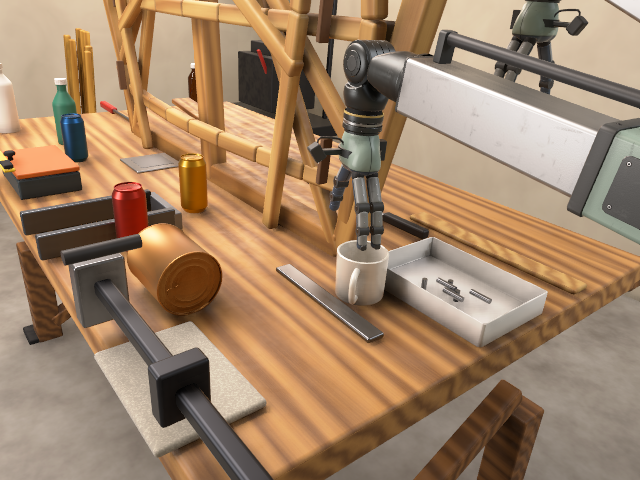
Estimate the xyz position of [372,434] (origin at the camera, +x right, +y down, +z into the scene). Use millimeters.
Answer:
(68, 250, 683)

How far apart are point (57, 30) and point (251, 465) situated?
3.857 meters

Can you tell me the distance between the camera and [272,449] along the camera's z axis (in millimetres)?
621

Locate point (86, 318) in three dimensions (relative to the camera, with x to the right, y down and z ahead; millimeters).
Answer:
(-332, 112, 756)

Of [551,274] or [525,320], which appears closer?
[525,320]

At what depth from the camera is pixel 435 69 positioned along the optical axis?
2.033 feet

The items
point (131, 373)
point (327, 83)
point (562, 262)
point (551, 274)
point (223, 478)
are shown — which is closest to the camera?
point (223, 478)

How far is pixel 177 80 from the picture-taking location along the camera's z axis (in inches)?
164.63

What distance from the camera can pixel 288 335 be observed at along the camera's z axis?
826 mm

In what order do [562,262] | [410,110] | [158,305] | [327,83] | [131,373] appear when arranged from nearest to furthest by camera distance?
[410,110]
[131,373]
[158,305]
[327,83]
[562,262]

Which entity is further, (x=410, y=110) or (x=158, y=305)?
(x=158, y=305)

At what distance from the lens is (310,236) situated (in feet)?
3.686

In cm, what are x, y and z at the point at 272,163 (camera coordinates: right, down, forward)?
(-9.8, -15.8, 109.9)

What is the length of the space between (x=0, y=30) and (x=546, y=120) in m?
3.810

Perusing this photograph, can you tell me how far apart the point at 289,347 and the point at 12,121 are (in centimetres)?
146.2

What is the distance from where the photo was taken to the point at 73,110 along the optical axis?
5.384ft

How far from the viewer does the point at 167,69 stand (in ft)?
13.453

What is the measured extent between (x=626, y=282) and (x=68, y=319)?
2.095m

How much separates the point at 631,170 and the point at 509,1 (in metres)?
2.801

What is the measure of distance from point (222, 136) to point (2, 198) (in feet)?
1.913

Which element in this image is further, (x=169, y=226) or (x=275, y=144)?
(x=275, y=144)

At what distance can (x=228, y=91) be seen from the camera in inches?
176.75

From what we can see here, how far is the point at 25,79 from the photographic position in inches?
139.30
